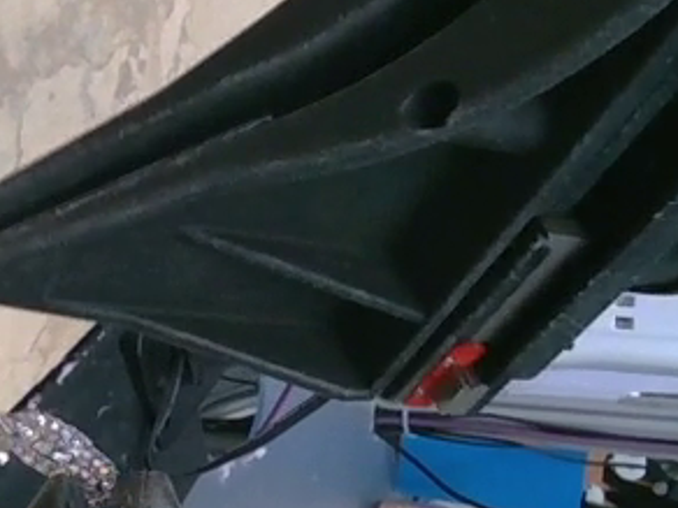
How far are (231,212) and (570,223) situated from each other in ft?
0.19

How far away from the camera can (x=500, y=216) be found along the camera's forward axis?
17.0cm

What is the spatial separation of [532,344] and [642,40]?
6.0 cm

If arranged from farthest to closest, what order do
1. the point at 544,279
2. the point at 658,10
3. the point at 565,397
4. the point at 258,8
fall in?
the point at 565,397, the point at 258,8, the point at 544,279, the point at 658,10

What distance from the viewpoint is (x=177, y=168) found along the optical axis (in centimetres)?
16.5

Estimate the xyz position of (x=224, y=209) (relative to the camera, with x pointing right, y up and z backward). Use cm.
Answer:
(-1.9, 0.7, -16.5)

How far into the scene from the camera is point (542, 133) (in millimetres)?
163

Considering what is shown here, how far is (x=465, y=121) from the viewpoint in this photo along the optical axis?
15.6 centimetres

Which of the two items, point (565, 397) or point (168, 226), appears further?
point (565, 397)

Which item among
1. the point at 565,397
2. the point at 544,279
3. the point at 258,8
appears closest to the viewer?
the point at 544,279

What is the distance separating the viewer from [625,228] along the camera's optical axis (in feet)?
0.58

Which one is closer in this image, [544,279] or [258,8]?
[544,279]

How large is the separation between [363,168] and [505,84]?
2.6 cm

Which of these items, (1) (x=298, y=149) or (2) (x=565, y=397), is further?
(2) (x=565, y=397)

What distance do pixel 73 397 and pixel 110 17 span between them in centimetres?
17.7

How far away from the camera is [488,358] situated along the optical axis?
195 mm

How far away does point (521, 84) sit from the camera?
153 millimetres

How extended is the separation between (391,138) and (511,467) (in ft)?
2.54

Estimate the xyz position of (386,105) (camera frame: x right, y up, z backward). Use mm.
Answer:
(6, 23, -159)

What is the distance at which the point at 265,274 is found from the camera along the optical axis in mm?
179

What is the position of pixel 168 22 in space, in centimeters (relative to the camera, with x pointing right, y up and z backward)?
(-9.0, 12.0, -52.1)

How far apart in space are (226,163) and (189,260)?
20 mm

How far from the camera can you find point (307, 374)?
0.626 feet
